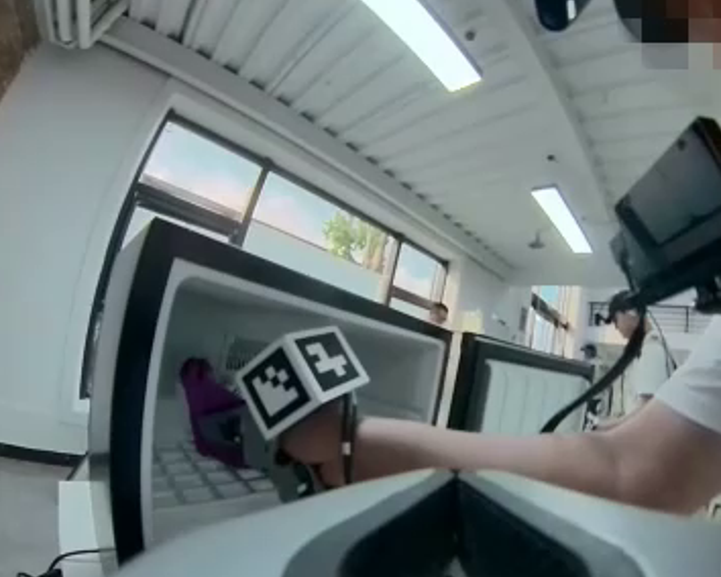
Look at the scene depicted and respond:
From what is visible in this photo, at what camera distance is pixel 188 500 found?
0.751 ft

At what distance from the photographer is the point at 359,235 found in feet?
10.488

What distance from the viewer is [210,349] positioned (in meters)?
0.401

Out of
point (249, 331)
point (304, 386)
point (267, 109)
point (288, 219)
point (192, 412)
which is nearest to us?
point (304, 386)

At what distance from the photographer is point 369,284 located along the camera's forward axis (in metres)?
3.270

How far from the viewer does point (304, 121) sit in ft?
7.717

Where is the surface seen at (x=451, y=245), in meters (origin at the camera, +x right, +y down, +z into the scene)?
(1.062, -0.531, 3.556)

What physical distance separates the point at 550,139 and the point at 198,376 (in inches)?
90.08

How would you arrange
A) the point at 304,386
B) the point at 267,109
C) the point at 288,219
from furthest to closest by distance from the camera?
the point at 288,219, the point at 267,109, the point at 304,386

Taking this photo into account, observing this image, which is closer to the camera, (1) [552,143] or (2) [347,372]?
(2) [347,372]

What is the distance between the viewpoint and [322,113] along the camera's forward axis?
7.395ft

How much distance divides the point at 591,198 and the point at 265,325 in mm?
2732

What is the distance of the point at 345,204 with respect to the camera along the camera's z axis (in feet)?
9.996

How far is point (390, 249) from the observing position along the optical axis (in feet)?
11.204

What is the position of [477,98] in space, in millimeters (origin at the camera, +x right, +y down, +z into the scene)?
(653, -1192, 1663)

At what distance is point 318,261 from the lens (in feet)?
9.613

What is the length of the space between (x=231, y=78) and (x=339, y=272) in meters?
1.842

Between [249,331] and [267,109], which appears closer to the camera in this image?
[249,331]

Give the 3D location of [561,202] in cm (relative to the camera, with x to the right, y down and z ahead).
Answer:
(134.6, -63.7, 180.2)

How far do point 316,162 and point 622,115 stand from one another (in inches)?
88.06

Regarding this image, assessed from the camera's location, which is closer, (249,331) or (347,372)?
(347,372)

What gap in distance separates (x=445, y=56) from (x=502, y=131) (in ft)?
3.176

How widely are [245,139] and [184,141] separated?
1.509ft
